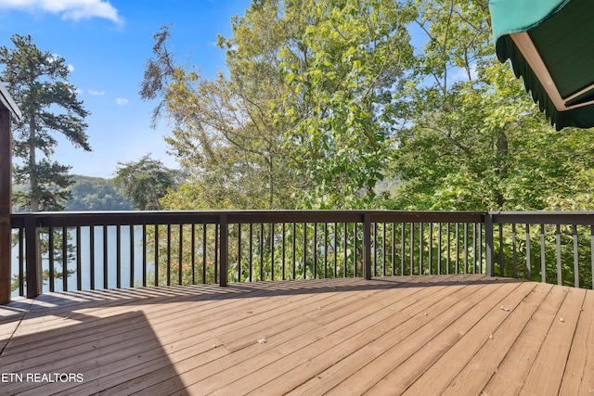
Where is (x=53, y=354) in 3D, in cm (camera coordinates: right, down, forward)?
(-143, 92, 167)

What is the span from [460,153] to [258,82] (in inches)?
269

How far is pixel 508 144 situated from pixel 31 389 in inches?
422

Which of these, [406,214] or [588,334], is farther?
[406,214]

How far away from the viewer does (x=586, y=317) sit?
7.39 ft

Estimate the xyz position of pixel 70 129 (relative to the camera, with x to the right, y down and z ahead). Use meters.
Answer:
(-9.50, -2.88, 11.91)

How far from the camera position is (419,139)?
897 cm

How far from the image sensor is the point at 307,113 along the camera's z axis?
25.7 ft

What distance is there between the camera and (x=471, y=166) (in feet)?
28.2

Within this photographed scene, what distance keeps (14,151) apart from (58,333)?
44.0ft

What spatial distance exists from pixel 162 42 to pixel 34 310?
897 cm

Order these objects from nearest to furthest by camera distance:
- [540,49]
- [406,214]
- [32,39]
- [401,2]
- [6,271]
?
[540,49] → [6,271] → [406,214] → [401,2] → [32,39]

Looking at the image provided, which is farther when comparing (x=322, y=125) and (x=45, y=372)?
(x=322, y=125)

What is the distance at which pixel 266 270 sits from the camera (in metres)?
6.34

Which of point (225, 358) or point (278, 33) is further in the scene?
point (278, 33)

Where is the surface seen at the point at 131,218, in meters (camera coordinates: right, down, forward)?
(-1.62, 0.20, 2.78)

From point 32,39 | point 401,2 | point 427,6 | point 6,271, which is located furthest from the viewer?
point 32,39

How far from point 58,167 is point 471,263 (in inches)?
585

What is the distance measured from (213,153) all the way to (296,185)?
3145 millimetres

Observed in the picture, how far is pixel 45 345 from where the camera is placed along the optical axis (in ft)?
5.84

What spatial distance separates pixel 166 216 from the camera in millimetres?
2930

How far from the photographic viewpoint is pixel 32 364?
1.56 metres

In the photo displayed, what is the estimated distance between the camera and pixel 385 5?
6988mm
